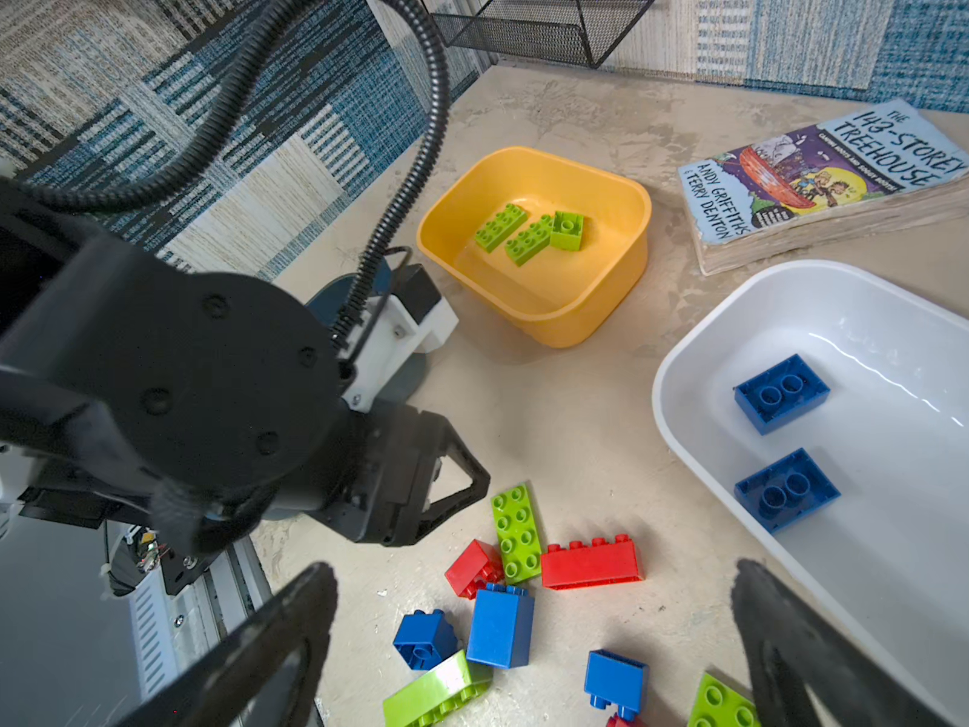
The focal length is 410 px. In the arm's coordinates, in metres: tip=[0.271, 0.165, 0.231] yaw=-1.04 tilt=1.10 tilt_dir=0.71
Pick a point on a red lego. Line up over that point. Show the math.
Red lego: pixel (604, 564)
Where the gripper would land: (646, 641)
Gap right in the picture ≈ -0.018 m
Gap up in the picture ≈ 0.038 m
Picture right, in the arm's axes = (cos(yaw), sin(yaw)) = (cos(-1.04), sin(-1.04)) = (0.506, -0.862)
Picture up, in the arm's axes = (-sin(yaw), cos(yaw)) = (0.862, 0.506)
Move = gap right × picture right + gap up × picture up = -0.018 × (0.506, -0.862) + 0.038 × (0.862, 0.506) = (0.024, 0.035) m
Goal = tip + move = (0.271, 0.165) + (0.024, 0.035) = (0.295, 0.200) m
Length of the move = √(0.024² + 0.035²) = 0.042 m
Lined up before moving (within 0.02 m)? 0.042 ≥ 0.02, so no
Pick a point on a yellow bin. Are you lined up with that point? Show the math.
Yellow bin: pixel (551, 286)
Where the gripper would land: (646, 641)
Gap right in the picture ≈ -0.056 m
Gap up in the picture ≈ 0.304 m
Picture right, in the arm's axes = (cos(yaw), sin(yaw)) = (cos(-1.04), sin(-1.04)) = (0.506, -0.862)
Picture up, in the arm's axes = (-sin(yaw), cos(yaw)) = (0.862, 0.506)
Move = gap right × picture right + gap up × picture up = -0.056 × (0.506, -0.862) + 0.304 × (0.862, 0.506) = (0.234, 0.202) m
Goal = tip + move = (0.271, 0.165) + (0.234, 0.202) = (0.505, 0.367) m
Length of the move = √(0.234² + 0.202²) = 0.309 m
Lined up (within 0.02 m)? 0.309 ≥ 0.02, so no
